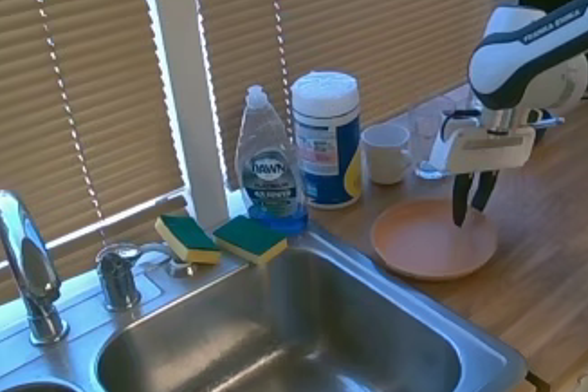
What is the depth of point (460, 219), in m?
1.140
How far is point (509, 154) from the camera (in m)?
1.145
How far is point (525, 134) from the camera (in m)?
1.152
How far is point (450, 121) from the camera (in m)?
1.049
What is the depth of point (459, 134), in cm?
105.0
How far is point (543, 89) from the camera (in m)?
0.949
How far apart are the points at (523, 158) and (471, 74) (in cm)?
26.7
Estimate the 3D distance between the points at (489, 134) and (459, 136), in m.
0.062
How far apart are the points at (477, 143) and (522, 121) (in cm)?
7.8
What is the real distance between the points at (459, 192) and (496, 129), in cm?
11.6
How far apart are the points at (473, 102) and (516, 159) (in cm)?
14.5
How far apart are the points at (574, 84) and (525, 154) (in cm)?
21.7
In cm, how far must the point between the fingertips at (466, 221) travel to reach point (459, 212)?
4.0
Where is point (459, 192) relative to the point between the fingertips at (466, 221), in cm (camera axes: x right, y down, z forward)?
-1.6, -4.9, -4.4
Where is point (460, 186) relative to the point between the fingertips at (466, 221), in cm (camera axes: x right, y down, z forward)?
-1.4, -5.7, -5.1
